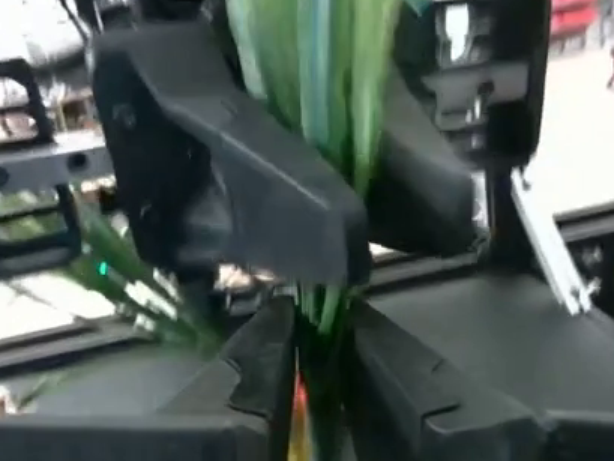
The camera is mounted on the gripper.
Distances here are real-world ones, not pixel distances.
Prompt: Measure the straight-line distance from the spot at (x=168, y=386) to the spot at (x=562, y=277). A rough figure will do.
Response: 396 mm

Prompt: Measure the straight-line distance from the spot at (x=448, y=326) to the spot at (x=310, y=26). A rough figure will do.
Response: 441 mm

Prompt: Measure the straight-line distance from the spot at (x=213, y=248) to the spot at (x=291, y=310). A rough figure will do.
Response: 23 mm

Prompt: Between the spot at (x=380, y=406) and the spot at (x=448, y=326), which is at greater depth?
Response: the spot at (x=448, y=326)

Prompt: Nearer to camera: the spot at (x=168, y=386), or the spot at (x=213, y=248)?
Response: the spot at (x=213, y=248)

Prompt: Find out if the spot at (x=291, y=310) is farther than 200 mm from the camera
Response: no

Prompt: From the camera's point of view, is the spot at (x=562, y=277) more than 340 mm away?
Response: yes

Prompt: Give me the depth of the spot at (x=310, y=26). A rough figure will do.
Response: 74 mm

